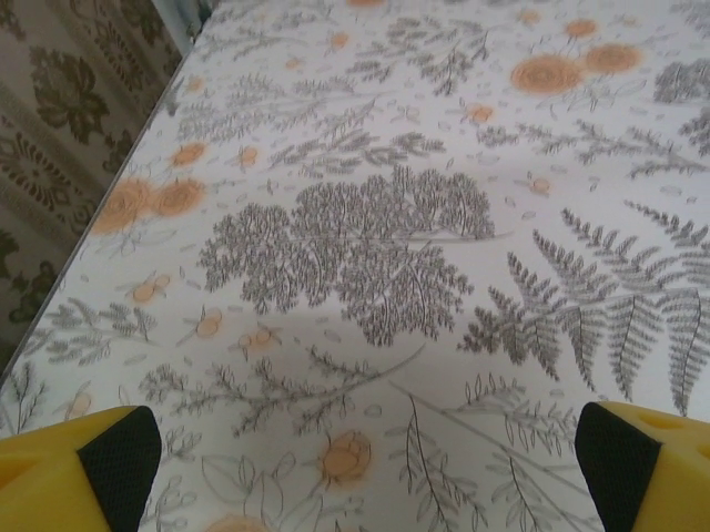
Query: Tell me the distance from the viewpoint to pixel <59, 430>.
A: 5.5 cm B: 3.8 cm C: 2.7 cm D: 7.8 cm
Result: D
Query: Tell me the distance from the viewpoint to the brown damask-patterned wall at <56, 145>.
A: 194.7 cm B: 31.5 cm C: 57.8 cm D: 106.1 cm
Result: B
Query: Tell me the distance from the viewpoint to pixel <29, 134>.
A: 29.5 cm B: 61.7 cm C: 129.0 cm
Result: A
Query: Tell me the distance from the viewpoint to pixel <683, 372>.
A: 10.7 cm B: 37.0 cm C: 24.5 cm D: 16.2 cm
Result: D
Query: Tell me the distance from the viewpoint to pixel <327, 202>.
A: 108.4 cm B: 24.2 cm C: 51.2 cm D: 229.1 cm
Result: B
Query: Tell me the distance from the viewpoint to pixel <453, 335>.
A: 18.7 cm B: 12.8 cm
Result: A
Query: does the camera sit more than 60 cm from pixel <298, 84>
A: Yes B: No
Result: B
